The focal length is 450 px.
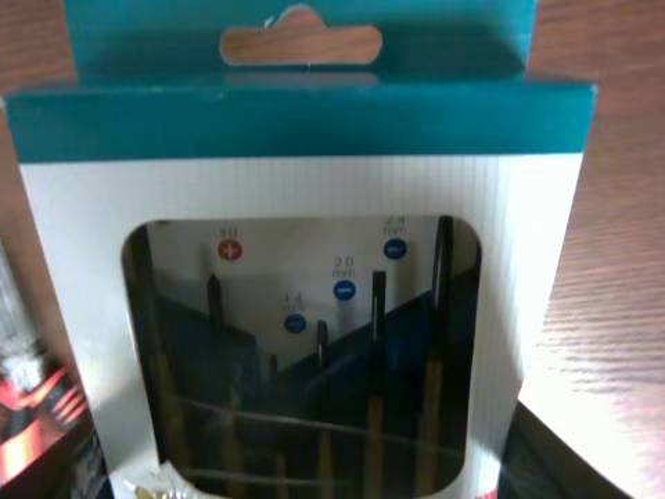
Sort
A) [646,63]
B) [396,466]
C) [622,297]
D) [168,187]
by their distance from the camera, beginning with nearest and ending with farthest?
[168,187] < [396,466] < [646,63] < [622,297]

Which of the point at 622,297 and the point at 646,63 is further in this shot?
the point at 622,297

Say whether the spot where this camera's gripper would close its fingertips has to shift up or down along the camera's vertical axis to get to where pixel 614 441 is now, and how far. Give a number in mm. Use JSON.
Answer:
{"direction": "down", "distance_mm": 62}

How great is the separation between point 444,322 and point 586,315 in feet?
0.562

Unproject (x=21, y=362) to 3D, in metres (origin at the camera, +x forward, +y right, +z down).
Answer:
(0.218, -0.156, 0.057)

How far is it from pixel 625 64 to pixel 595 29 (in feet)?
0.063

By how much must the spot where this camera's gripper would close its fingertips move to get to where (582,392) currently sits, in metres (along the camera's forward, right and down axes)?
(0.127, 0.125, 0.035)

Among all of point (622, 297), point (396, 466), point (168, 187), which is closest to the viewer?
point (168, 187)

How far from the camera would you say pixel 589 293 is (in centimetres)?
20.9

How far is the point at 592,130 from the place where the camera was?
19.1cm

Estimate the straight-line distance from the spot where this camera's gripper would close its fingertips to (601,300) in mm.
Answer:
172

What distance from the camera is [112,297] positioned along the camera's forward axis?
0.064m

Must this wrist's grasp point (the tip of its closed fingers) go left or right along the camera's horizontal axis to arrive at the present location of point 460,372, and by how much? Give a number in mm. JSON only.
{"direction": "right", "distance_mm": 24}

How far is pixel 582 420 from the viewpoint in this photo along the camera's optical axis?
22.6cm

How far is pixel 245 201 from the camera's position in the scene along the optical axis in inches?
2.36

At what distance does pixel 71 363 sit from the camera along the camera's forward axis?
227mm

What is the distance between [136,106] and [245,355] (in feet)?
0.151

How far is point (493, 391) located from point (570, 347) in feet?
0.559

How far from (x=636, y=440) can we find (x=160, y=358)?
249 millimetres

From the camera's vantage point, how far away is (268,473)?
0.079 metres

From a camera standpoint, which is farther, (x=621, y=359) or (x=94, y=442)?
(x=621, y=359)

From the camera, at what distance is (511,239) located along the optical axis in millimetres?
62

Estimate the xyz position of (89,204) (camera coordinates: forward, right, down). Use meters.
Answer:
(0.059, -0.033, -0.006)

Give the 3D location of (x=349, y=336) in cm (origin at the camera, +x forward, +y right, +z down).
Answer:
(8.0, 0.3, 1.5)

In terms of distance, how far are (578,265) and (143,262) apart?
19.7 centimetres

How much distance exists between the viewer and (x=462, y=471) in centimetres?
7.7

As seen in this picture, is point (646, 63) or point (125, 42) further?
point (646, 63)
